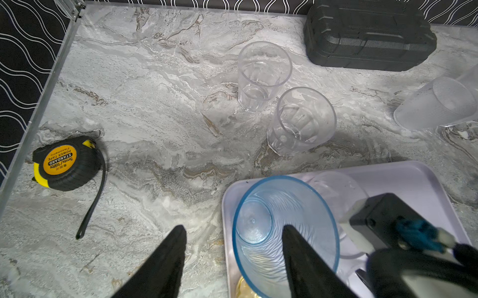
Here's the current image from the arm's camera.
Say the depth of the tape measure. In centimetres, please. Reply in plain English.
About 23.0 centimeters from the camera.
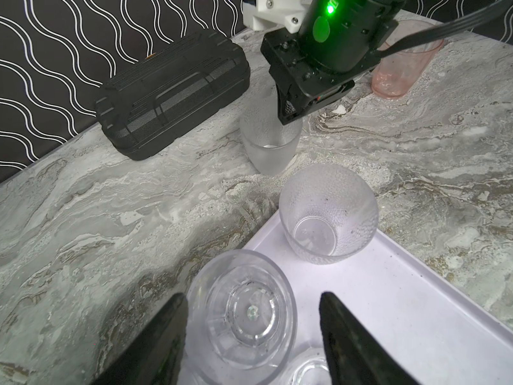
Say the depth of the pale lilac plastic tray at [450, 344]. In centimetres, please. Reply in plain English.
About 19.8 centimeters from the camera.
